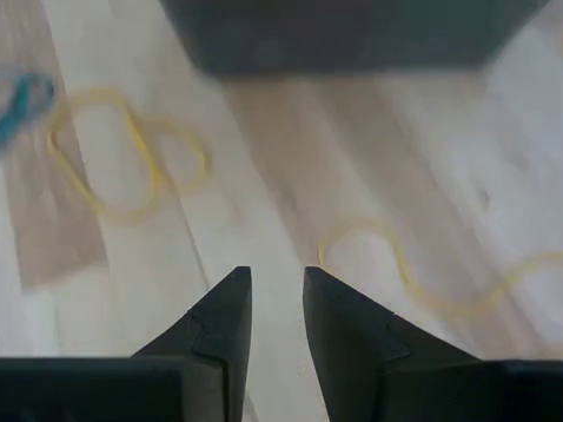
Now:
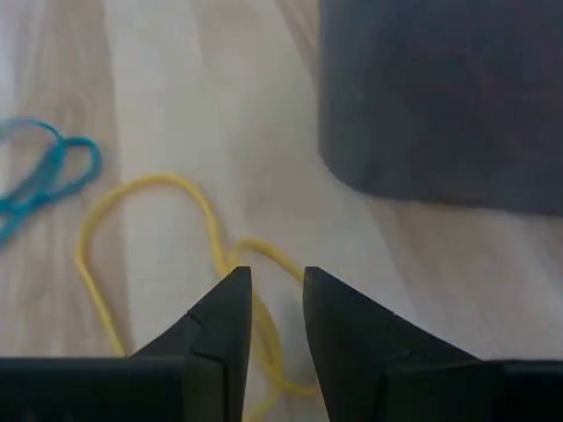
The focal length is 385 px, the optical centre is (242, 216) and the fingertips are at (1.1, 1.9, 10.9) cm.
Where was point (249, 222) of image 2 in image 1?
[152, 108]
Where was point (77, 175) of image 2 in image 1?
[39, 98]
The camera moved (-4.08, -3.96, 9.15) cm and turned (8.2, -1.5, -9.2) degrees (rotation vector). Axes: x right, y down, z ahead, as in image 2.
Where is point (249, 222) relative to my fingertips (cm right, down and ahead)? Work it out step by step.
In image 1: (152, 108)
Lens distortion: small
Without the rotation = (152, 108) rotated by (-8.2, 1.5, 9.2) degrees = (179, 154)
Shift in x = 179 - 249 = -70 px
Pixels from centre = 179 - 242 = -63 px
Depth = (focal length * move right - pixels from centre * move ahead) / shift = (385 * (-4.08) - (-63) * 9.15) / (-70) = (-1570.8 - (-576.45)) / (-70) = -994.35 / (-70) = 14.2 cm
Right of the camera = (x - centre x) * depth / focal length = (249 - 242) * 14.2 / 385 = 0.3 cm
Down from the camera = (y - centre y) * depth / focal length = (222 - 216) * 14.2 / 385 = 0.2 cm
Offset = (right, down, depth) - fingertips = (0.3, 0.2, 14.2) - (1.1, 1.9, 10.9) = (-0.8, -1.7, 3.3) cm
Between the fingers? no
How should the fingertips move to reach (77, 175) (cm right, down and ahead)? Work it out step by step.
In image 1: (39, 98)
Lens distortion: small
Without the rotation = (39, 98) rotated by (-8.2, 1.5, 9.2) degrees = (75, 129)
Shift in y = 129 - 175 = -46 px
Pixels from centre = 129 - 216 = -87 px
Depth = (focal length * move down - pixels from centre * move ahead) / shift = (385 * (-3.96) - (-87) * 9.15) / (-46) = (-1524.6 - (-796.05)) / (-46) = -728.55 / (-46) = 15.8 cm
Right of the camera = (x - centre x) * depth / focal length = (77 - 242) * 15.8 / 385 = -6.8 cm
Down from the camera = (y - centre y) * depth / focal length = (175 - 216) * 15.8 / 385 = -1.7 cm
Offset = (right, down, depth) - fingertips = (-6.8, -1.7, 15.8) - (1.1, 1.9, 10.9) = (-7.9, -3.6, 4.9) cm
Between the fingers? no
